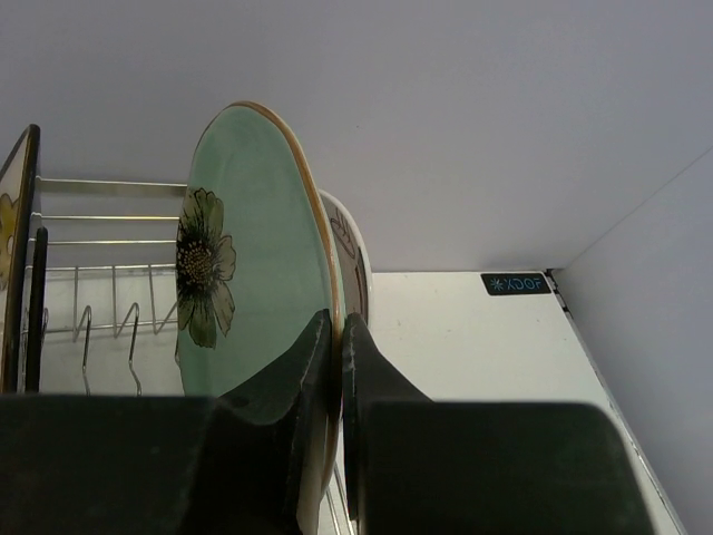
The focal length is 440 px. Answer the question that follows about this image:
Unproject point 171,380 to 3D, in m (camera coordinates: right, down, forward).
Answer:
(-0.160, 0.092, 0.374)

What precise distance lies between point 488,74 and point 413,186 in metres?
0.125

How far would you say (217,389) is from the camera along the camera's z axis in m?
0.233

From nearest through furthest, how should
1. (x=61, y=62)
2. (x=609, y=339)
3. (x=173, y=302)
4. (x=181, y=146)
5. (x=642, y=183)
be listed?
(x=61, y=62), (x=181, y=146), (x=173, y=302), (x=642, y=183), (x=609, y=339)

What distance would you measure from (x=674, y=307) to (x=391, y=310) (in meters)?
0.335

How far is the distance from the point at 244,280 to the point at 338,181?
204mm

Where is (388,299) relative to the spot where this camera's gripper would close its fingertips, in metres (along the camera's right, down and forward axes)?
(0.042, 0.012, 0.356)

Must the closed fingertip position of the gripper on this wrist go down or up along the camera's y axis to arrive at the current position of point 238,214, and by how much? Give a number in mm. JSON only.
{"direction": "up", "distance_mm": 45}

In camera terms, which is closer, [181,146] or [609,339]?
[181,146]

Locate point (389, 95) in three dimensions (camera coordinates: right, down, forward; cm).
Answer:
(2.4, -13.4, 32.6)

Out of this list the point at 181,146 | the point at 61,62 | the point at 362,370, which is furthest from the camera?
the point at 181,146

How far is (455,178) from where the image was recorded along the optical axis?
427 millimetres

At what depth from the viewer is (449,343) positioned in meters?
0.498

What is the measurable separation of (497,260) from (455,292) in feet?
0.277

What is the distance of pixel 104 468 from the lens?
0.031m

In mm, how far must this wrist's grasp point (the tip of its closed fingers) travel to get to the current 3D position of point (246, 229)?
82

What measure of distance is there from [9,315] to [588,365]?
0.589 metres

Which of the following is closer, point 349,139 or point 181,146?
point 181,146

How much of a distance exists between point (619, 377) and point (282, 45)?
56.5cm

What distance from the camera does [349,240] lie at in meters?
0.273

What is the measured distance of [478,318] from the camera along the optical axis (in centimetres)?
53.5

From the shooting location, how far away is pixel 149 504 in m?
0.029

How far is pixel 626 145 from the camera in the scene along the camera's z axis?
43.6 centimetres

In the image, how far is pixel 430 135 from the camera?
0.371 metres

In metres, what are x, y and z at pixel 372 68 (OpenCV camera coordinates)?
(0.011, -0.143, 0.303)

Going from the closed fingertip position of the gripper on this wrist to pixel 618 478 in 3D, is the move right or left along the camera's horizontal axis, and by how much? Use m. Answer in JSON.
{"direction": "right", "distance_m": 0.025}

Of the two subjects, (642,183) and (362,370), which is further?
(642,183)
